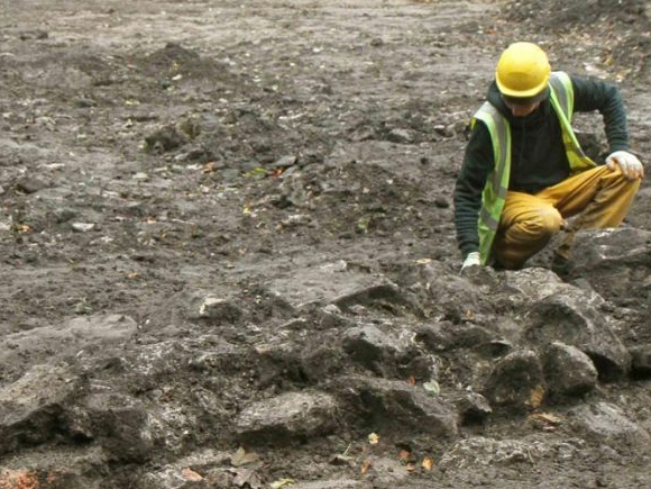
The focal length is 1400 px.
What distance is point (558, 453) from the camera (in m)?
4.83

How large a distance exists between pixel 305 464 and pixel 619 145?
2881 mm

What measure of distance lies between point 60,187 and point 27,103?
7.56 feet

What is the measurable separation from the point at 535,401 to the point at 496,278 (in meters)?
1.10

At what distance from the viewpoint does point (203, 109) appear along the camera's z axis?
10334 millimetres

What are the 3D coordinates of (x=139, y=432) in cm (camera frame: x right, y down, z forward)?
(-61, 62, 462)

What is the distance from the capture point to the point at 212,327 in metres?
5.48

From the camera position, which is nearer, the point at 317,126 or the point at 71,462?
the point at 71,462

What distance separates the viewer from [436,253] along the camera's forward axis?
23.6 feet

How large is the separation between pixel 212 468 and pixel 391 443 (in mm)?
641

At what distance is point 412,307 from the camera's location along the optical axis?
5.77 metres

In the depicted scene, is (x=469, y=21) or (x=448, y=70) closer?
(x=448, y=70)

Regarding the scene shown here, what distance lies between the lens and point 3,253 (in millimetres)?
7246

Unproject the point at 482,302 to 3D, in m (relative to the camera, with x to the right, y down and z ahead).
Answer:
(0.65, 0.24, 5.83)

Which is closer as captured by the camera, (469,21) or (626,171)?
(626,171)

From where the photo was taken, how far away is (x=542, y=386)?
5.15 m

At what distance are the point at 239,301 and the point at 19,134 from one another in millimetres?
4240

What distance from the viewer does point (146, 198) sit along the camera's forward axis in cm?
832

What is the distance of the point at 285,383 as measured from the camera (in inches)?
200

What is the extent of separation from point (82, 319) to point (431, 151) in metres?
3.58

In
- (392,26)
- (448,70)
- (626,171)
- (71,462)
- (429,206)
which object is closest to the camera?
(71,462)

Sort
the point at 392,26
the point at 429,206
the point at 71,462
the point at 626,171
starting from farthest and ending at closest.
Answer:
the point at 392,26 > the point at 429,206 > the point at 626,171 > the point at 71,462

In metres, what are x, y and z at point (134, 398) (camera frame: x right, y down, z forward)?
(-0.65, 0.53, 4.81)
